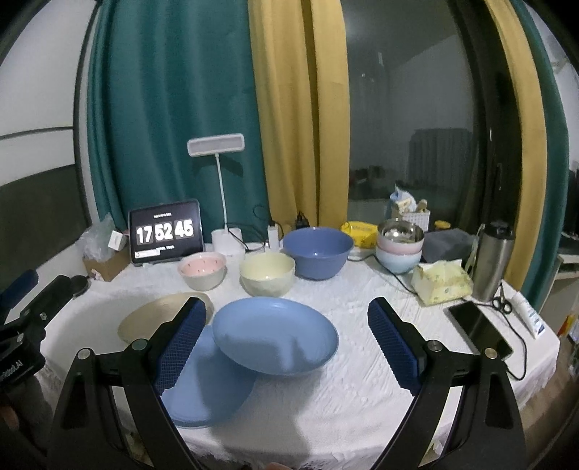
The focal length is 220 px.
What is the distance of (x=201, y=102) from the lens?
0.53 meters

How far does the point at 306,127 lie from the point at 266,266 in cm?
39.4

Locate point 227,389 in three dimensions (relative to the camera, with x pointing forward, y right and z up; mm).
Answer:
(247, -82, -212)

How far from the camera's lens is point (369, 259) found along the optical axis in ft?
1.88

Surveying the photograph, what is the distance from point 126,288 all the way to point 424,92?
1400mm

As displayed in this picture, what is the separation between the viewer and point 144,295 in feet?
1.49

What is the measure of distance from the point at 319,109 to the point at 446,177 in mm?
907

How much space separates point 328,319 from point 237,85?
2.178ft

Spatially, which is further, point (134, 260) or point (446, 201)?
point (446, 201)

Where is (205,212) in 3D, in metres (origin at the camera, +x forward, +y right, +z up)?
(0.669, -0.259, 0.074)

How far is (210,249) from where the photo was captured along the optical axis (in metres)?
0.69

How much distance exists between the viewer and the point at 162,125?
57.6cm

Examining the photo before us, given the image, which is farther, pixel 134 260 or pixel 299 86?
pixel 134 260

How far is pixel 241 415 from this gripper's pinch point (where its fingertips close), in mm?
216

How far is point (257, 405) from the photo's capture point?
226 millimetres

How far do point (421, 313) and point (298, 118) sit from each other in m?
0.57

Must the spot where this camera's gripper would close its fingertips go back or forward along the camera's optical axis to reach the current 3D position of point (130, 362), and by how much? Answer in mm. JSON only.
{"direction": "back", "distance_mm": 75}

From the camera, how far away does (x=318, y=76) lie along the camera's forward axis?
0.46 m

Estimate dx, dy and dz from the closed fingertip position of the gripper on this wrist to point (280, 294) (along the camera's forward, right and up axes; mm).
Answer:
(315, -15, -83)

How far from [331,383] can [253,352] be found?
0.410 ft

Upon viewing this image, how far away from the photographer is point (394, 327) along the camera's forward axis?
0.262 feet

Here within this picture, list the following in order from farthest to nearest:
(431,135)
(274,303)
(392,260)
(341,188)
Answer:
(431,135) → (341,188) → (392,260) → (274,303)

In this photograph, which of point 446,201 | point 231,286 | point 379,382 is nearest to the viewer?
point 379,382

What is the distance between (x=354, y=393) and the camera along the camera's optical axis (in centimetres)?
23.2

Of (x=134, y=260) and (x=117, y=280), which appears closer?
(x=117, y=280)

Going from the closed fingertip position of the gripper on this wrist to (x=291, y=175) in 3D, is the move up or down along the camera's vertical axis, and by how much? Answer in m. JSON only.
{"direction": "up", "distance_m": 0.211}

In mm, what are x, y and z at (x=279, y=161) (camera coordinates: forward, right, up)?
(584, -21, 203)
